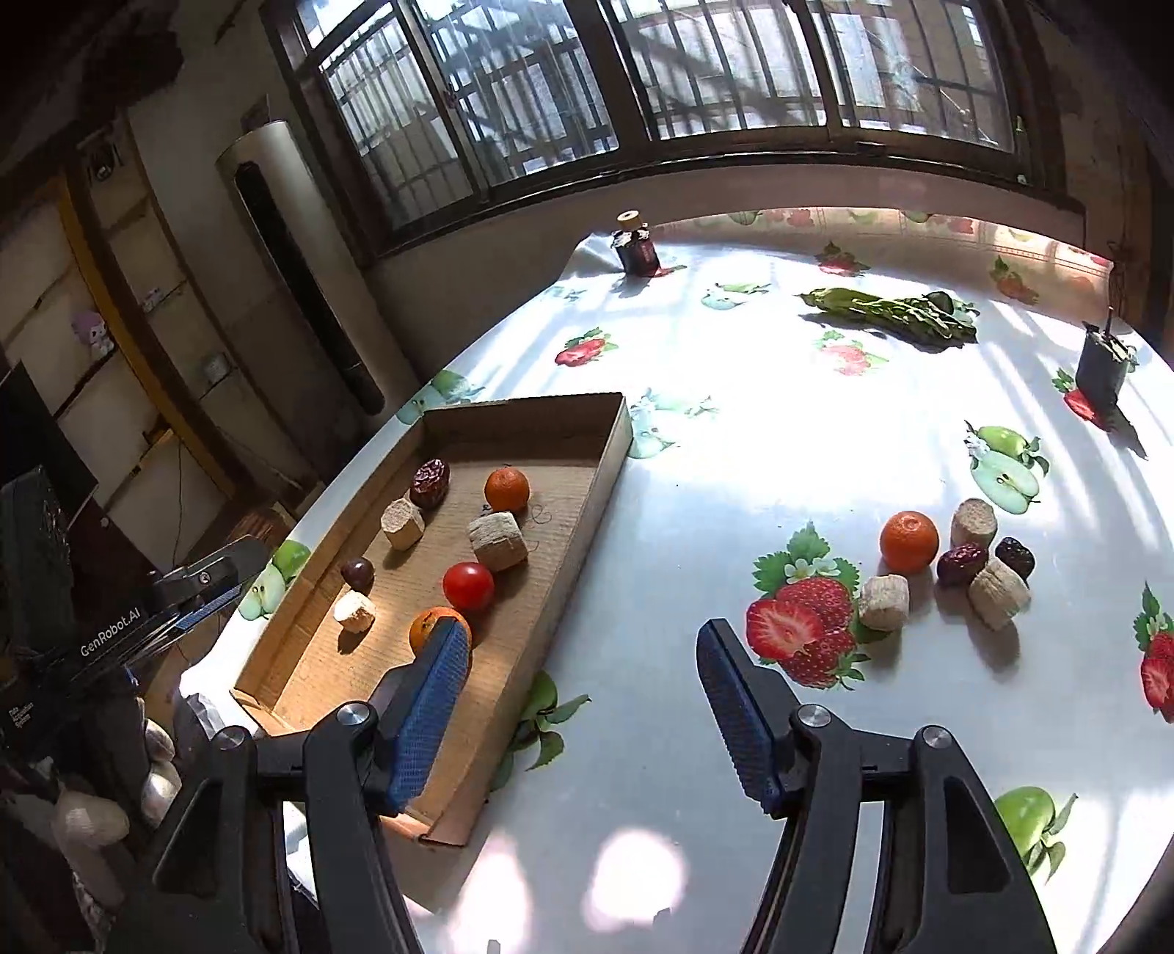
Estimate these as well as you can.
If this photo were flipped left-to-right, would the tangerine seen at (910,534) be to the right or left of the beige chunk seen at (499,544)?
left
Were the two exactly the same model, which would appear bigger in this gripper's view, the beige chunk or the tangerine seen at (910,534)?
the tangerine
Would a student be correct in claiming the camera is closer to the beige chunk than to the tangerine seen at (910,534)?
no
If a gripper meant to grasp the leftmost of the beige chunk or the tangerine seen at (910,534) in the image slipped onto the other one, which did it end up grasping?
the tangerine
